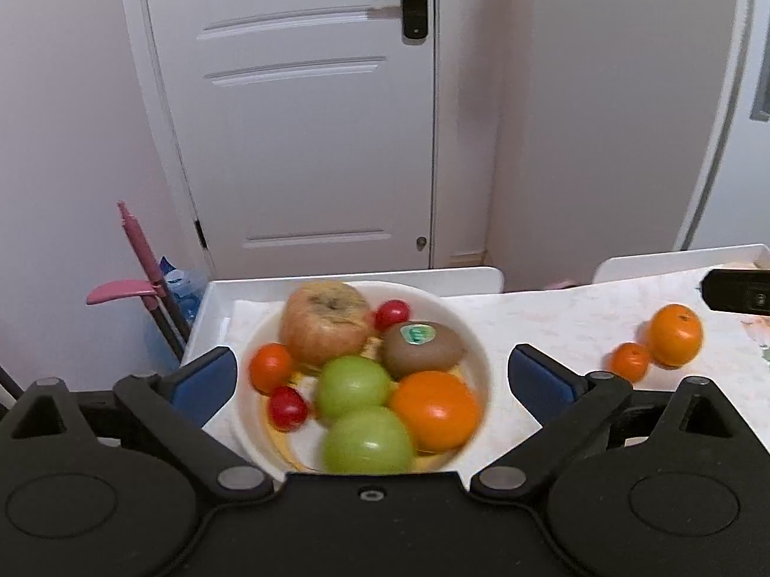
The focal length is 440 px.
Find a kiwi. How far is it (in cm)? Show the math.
Position in the image: (423, 346)
Edge pixels: (379, 355), (463, 339)
Apparent size = √((463 − 379)² + (355 − 339)²) = 86 px
Actual size ≈ 6.7 cm
Depth = focal length × actual size ÷ apparent size = 440 × 6.7 ÷ 86 = 34.3 cm
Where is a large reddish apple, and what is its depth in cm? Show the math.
Position in the image: (325, 318)
Edge pixels: (278, 338), (369, 304)
Apparent size = √((369 − 278)² + (338 − 304)²) = 97 px
Actual size ≈ 7.4 cm
Depth = focal length × actual size ÷ apparent size = 440 × 7.4 ÷ 97 = 33.6 cm
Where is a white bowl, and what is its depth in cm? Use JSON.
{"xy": [477, 351], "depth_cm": 33.1}
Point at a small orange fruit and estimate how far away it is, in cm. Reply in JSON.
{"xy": [271, 366], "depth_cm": 31.3}
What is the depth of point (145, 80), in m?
1.059
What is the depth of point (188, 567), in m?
0.041
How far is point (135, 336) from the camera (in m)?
1.033
